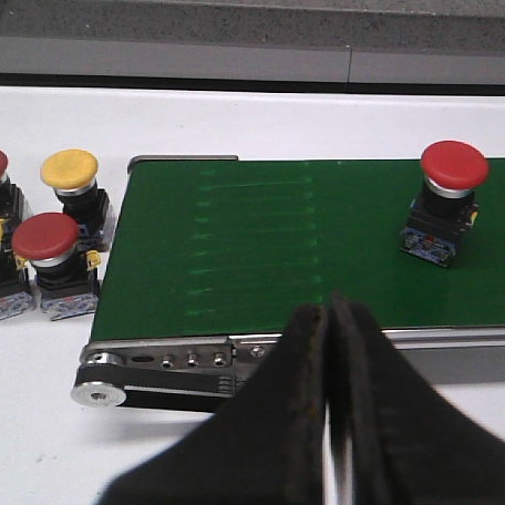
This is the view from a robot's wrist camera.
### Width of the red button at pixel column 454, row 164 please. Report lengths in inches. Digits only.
1.5

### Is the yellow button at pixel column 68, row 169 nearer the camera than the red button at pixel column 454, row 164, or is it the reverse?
red button

